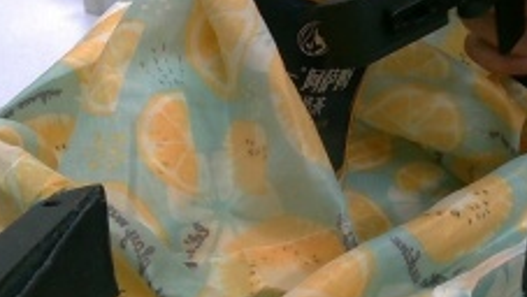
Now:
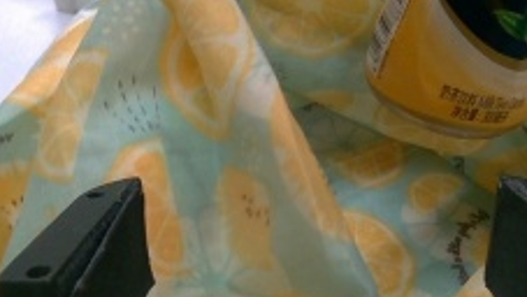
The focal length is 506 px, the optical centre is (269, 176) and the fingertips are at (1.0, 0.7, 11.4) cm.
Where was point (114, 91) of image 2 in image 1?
[149, 54]
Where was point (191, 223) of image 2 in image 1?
[204, 159]
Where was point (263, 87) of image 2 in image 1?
[264, 48]
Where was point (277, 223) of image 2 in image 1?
[272, 155]
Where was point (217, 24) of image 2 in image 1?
[231, 2]
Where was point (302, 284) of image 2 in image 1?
[292, 205]
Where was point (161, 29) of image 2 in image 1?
[187, 7]
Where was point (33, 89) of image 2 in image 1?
[80, 55]
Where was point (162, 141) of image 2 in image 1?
[185, 94]
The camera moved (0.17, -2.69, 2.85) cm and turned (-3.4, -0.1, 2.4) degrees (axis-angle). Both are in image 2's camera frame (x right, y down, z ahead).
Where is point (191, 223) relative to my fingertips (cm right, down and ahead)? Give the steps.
In image 1: (204, 159)
Lens distortion: small
Without the rotation = (204, 159) rotated by (3.4, 0.1, -2.4) degrees = (203, 132)
Parallax in y = 132 - 223 = -91 px
Pixels from centre = 132 - 176 = -44 px
Depth = (focal length * move down - pixels from centre * move ahead) / parallax = (506 * (-2.69) - (-44) * 2.85) / (-91) = (-1361.14 - (-125.4)) / (-91) = -1235.74 / (-91) = 13.6 cm
Right of the camera = (x - centre x) * depth / focal length = (191 - 269) * 13.6 / 506 = -2.1 cm
Down from the camera = (y - centre y) * depth / focal length = (223 - 176) * 13.6 / 506 = 1.3 cm
From the fingertips = (right, down, depth) - fingertips = (-2.1, 1.3, 13.6) - (1.0, 0.7, 11.4) = (-3.1, 0.6, 2.2) cm
Between the fingers? no
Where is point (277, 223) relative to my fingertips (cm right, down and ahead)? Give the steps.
In image 1: (272, 155)
Lens distortion: small
Without the rotation = (272, 155) rotated by (3.4, 0.1, -2.4) degrees = (271, 125)
Parallax in y = 125 - 223 = -98 px
Pixels from centre = 125 - 176 = -51 px
Depth = (focal length * move down - pixels from centre * move ahead) / parallax = (506 * (-2.69) - (-51) * 2.85) / (-98) = (-1361.14 - (-145.35)) / (-98) = -1215.79 / (-98) = 12.4 cm
Right of the camera = (x - centre x) * depth / focal length = (277 - 269) * 12.4 / 506 = 0.2 cm
Down from the camera = (y - centre y) * depth / focal length = (223 - 176) * 12.4 / 506 = 1.2 cm
From the fingertips = (right, down, depth) - fingertips = (0.2, 1.2, 12.4) - (1.0, 0.7, 11.4) = (-0.8, 0.5, 1.0) cm
Between the fingers? maybe
